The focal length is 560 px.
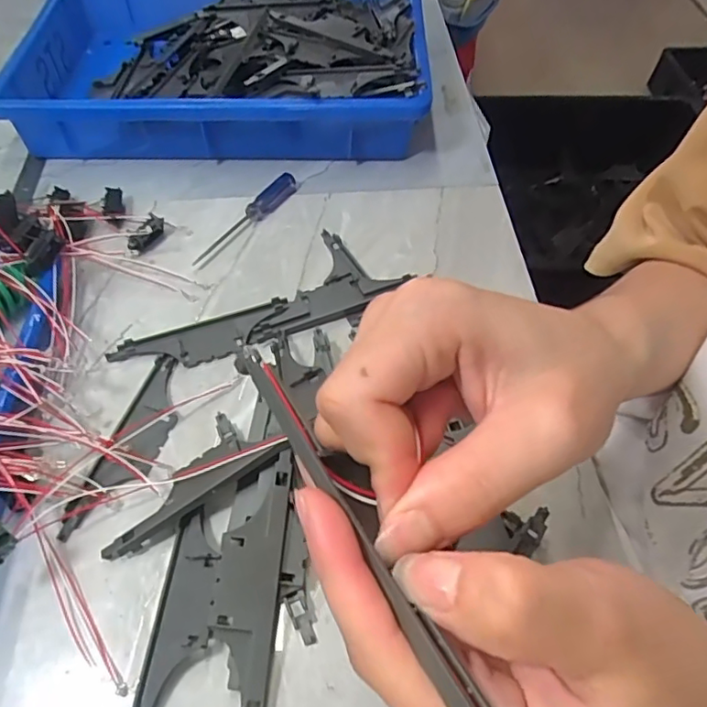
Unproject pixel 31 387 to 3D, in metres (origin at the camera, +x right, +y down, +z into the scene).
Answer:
(-0.197, 0.021, 0.322)

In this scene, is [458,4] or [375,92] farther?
[458,4]

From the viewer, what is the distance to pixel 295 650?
0.280 meters

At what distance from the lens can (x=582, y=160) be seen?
1290 mm

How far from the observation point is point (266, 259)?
422 mm

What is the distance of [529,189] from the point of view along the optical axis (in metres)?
1.287

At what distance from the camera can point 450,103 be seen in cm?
56.0

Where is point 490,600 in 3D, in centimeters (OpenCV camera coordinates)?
(2.8, 5.2, 12.3)

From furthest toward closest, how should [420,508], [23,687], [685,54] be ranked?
[685,54] → [23,687] → [420,508]

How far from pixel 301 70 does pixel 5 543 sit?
0.427 m

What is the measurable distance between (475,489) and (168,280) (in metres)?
0.323

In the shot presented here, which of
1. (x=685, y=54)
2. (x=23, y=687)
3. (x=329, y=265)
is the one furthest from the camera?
(x=685, y=54)

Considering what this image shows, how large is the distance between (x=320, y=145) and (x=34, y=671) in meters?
0.420

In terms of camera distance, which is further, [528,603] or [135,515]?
[135,515]

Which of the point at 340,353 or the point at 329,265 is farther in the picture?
the point at 329,265

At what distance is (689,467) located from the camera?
269 millimetres

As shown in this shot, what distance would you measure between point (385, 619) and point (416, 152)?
0.442 metres

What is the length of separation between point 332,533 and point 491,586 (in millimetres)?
39

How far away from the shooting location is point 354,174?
491 millimetres

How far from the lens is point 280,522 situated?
0.290 m

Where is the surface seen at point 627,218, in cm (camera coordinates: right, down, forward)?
(15.7, -7.9, 34.4)

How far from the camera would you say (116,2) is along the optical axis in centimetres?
57.8

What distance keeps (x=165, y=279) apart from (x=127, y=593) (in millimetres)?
217
